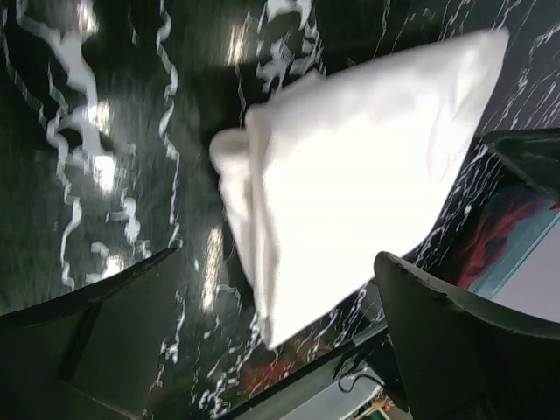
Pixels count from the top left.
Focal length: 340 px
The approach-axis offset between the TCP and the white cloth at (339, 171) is 7.2 centimeters.
